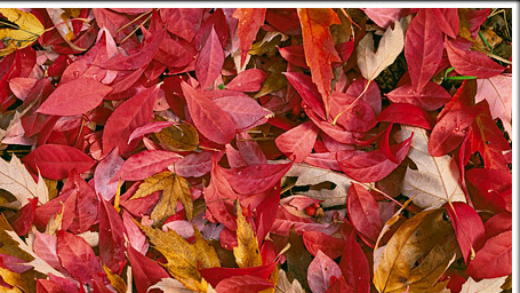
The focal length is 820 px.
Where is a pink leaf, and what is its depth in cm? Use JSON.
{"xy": [74, 97], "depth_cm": 68.2}
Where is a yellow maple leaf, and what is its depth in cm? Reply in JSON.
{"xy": [184, 256], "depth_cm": 65.7}
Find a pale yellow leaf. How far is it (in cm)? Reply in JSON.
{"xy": [10, 176], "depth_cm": 68.0}
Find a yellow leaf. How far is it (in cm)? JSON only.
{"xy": [415, 256], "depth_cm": 66.1}
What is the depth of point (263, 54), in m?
0.701
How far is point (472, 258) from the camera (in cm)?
65.0
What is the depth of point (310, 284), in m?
0.665
